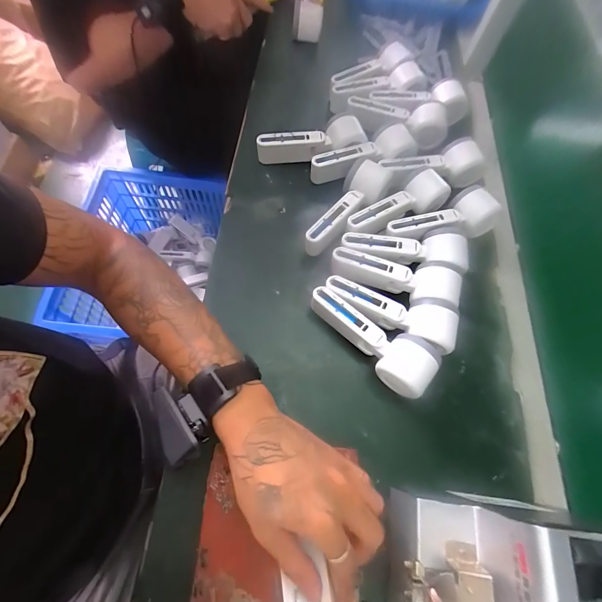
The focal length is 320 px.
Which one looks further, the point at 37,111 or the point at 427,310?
the point at 37,111

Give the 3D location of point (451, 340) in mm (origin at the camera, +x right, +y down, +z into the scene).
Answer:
(174, 46, 374)

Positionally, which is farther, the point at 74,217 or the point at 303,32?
the point at 303,32

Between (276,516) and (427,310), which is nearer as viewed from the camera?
(276,516)

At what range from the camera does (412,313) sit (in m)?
0.396

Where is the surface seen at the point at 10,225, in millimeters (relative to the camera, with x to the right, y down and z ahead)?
(-222, -58, 248)

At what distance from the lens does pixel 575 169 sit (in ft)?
3.347

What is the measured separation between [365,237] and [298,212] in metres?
0.112

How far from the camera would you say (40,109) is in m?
1.150

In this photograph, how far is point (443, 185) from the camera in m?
0.444

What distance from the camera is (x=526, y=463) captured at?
1.199ft

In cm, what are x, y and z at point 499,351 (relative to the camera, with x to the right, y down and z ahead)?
(26.1, 6.6, 42.4)

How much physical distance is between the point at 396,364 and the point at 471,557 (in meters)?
0.173

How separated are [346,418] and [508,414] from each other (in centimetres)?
19.5

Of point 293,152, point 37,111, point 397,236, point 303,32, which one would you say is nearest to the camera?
point 397,236

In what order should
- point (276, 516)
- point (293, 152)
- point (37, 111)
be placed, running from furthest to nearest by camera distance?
point (37, 111) > point (293, 152) > point (276, 516)

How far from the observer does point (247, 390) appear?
0.282 meters

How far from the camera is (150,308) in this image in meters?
0.302

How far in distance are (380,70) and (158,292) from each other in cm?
51.0

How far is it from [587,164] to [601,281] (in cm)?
42.3

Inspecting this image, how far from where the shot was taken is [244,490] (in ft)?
0.830

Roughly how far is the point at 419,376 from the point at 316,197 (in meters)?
0.297

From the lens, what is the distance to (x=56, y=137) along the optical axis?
1226 mm
